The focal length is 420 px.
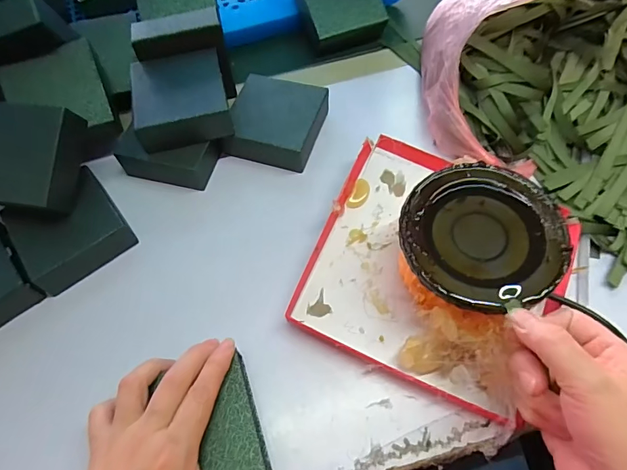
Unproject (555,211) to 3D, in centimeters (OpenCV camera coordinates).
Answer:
(17.6, -1.7, 31.5)

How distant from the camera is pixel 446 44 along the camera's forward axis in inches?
17.18

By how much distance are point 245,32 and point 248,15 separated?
29mm

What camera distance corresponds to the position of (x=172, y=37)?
1.385ft

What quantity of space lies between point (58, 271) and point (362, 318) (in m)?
0.273

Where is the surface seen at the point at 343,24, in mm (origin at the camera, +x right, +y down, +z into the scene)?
(35, -254, 509)

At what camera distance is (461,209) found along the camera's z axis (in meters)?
0.329

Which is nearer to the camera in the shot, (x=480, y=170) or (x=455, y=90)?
(x=480, y=170)

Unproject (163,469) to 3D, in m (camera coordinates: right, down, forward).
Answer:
(-0.092, 0.143, 0.251)

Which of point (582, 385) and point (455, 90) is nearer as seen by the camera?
point (582, 385)

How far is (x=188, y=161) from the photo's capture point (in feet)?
1.364

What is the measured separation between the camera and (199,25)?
1.414 feet

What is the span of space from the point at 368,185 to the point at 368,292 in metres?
0.105

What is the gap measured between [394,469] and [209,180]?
0.316 metres

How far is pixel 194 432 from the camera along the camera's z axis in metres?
0.270

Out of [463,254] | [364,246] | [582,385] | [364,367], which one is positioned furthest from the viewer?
[364,246]

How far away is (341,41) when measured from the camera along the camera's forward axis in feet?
1.737

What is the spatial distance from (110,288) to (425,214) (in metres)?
0.309

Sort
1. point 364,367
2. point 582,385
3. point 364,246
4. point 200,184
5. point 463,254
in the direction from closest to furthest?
point 582,385 < point 463,254 < point 364,367 < point 364,246 < point 200,184

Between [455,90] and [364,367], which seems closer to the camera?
[364,367]

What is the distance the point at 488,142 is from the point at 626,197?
0.130m

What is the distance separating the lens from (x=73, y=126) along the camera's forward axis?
14.66 inches

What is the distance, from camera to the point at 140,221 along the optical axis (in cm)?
41.5
